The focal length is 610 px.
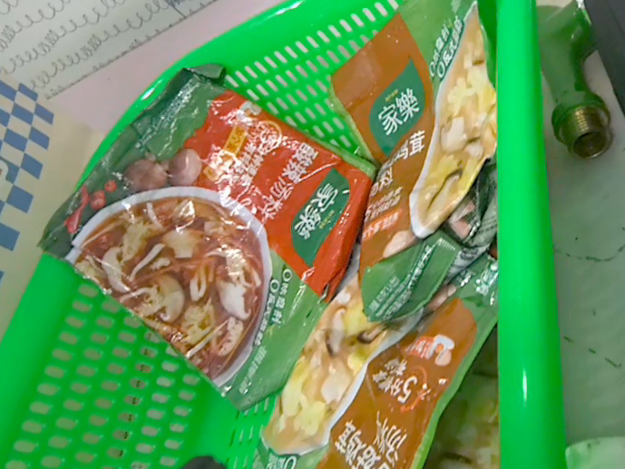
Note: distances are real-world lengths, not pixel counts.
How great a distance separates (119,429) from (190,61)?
17.7 cm

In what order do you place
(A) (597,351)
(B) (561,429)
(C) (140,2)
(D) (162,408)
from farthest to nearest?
(C) (140,2) → (D) (162,408) → (A) (597,351) → (B) (561,429)

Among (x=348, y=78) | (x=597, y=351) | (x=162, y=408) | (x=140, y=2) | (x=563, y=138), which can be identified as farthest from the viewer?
(x=140, y=2)

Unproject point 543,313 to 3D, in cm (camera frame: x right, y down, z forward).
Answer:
(5.9, 1.9, 15.1)

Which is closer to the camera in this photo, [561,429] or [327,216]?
[561,429]

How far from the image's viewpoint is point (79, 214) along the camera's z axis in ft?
1.156

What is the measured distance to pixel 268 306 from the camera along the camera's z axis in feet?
1.123

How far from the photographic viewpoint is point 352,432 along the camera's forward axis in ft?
0.830

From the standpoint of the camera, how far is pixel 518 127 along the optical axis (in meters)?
0.179

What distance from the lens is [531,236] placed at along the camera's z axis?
16.1cm

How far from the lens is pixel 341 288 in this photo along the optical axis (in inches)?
12.65

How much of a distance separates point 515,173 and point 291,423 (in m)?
0.163

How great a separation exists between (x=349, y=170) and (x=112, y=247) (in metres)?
0.118

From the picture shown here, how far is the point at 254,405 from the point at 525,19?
0.232 metres

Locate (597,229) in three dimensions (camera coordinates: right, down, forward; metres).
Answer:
(0.125, 0.000, 0.252)

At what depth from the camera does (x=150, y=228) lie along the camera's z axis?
356mm

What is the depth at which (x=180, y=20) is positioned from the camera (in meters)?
0.745

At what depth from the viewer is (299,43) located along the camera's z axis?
32.9 cm

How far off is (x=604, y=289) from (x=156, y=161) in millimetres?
239

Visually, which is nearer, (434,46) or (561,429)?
(561,429)

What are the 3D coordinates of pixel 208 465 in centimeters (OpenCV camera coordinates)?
(-1.3, 3.0, 10.3)

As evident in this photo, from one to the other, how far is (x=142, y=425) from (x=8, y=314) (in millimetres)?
83

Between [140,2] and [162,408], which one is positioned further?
[140,2]
